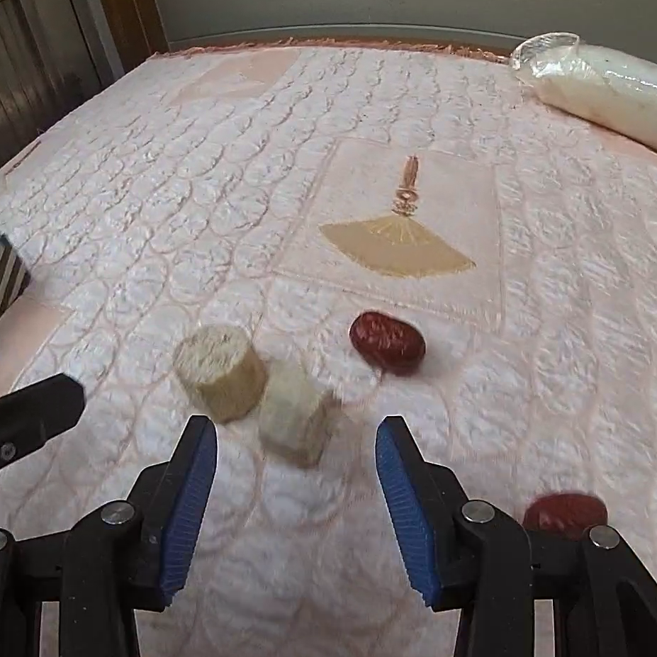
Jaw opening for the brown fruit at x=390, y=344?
19 millimetres
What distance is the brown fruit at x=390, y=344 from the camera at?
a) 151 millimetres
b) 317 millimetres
a)
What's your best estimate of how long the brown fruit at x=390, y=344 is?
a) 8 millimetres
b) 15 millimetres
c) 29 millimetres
c)
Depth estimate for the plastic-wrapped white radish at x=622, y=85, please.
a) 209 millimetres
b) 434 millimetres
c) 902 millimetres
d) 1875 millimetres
a)
